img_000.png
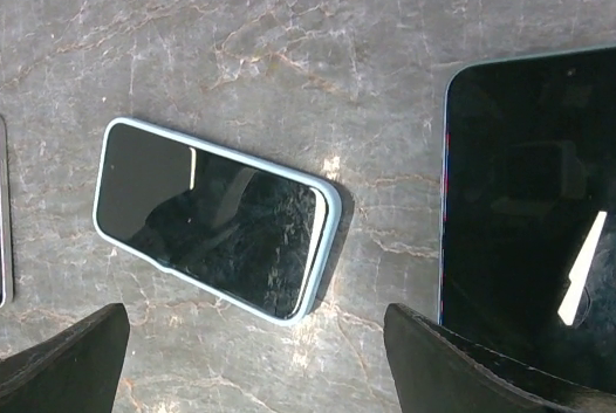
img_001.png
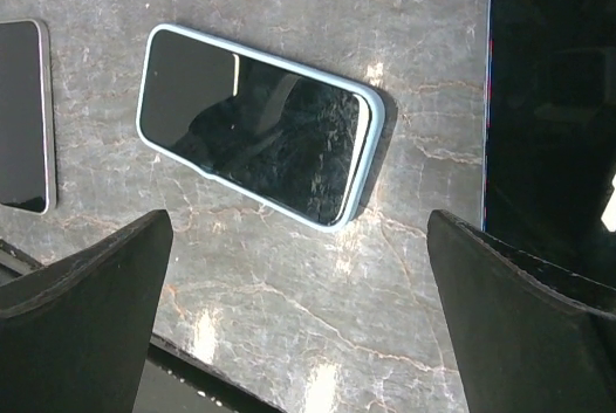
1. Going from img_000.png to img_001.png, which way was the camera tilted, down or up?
down
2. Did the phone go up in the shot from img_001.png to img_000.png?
no
